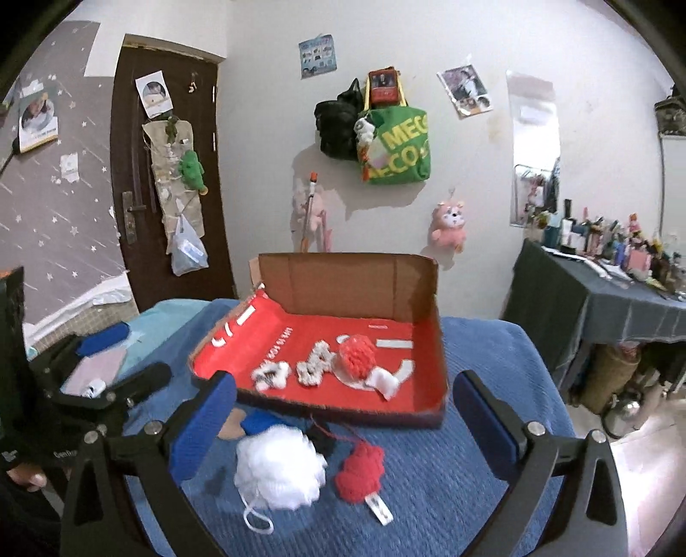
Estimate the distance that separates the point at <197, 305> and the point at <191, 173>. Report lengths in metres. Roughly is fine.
roughly 0.94 m
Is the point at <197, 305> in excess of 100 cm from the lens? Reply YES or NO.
NO
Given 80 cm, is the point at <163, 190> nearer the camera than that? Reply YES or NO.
NO
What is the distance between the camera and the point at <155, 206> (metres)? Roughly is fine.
It's roughly 1.05 m from the lens.
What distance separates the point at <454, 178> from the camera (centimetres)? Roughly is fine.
Looks like 112 cm.
